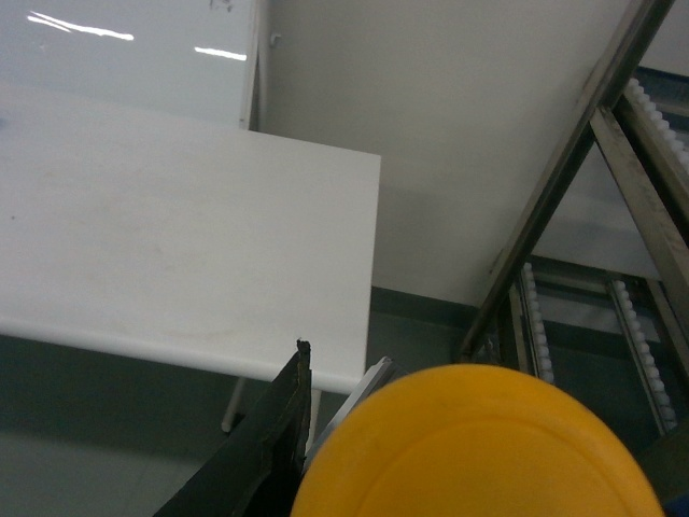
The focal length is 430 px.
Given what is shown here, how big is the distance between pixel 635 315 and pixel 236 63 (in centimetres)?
118.7

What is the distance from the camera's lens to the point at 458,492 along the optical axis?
0.06m

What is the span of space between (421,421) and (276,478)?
26 millimetres

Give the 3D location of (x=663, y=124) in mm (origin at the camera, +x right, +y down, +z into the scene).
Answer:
(599, -283, 823)

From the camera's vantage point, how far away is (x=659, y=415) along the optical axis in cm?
93.7

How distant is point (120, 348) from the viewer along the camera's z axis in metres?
0.41

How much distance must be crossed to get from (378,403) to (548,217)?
1043mm

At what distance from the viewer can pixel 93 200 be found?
1.803 feet

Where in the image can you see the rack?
(603, 215)

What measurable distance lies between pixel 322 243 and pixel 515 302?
30.38 inches

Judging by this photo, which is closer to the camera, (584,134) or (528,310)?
(584,134)

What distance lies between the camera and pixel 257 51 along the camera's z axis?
29.01 inches

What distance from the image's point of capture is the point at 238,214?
581 mm

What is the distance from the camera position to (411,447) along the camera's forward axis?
0.199ft

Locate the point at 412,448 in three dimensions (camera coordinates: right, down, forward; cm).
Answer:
(0.9, 2.5, 6.1)

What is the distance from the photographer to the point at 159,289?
0.46 meters

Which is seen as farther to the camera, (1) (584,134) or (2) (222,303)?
(1) (584,134)

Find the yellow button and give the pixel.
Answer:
(479, 448)

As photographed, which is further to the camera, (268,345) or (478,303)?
(478,303)
